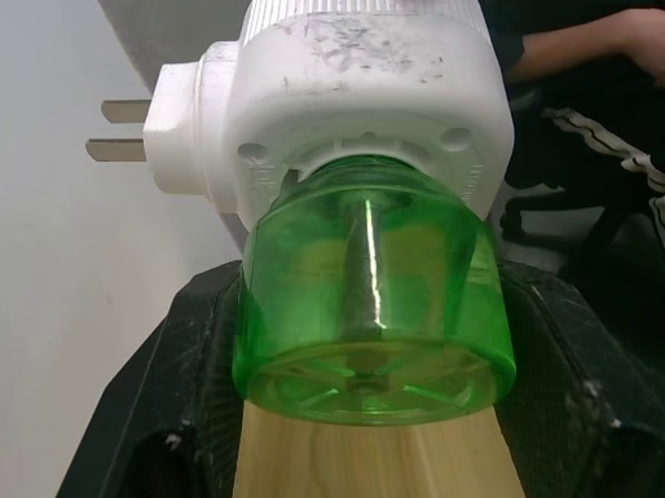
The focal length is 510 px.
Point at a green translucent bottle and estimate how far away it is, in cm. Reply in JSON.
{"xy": [373, 316], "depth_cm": 6.4}
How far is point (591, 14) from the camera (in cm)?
83.4
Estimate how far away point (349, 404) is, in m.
0.078
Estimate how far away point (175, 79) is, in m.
0.101
